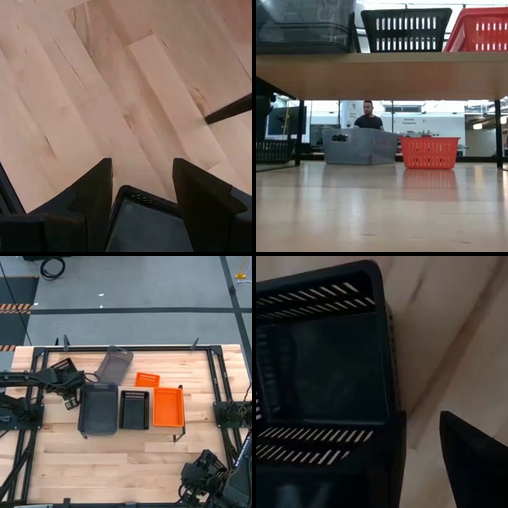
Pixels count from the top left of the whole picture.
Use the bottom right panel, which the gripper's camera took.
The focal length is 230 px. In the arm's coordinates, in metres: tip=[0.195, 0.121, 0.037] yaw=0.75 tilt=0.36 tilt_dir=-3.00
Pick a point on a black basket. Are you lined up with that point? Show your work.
Black basket: pixel (293, 369)
Going straight down, the gripper lands at: (441, 402)
Offset right in the image ≈ -0.119 m
Offset up in the image ≈ 0.021 m
Image right, in the arm's axes = (cos(yaw), sin(yaw)) = (cos(0.75), sin(0.75)) = (0.732, 0.682)
Image up, in the arm's axes = (-sin(yaw), cos(yaw)) = (-0.682, 0.732)
Move = offset right × image right + offset up × image up = -0.119 × (0.732, 0.682) + 0.021 × (-0.682, 0.732) = (-0.101, -0.066) m
Goal = tip + move = (0.195, 0.121) + (-0.101, -0.066) = (0.094, 0.055) m
Distance to move = √((-0.101)² + (-0.066)²) = 0.121 m
Lined up (within 0.02 m)? 0.121 ≥ 0.02, so no
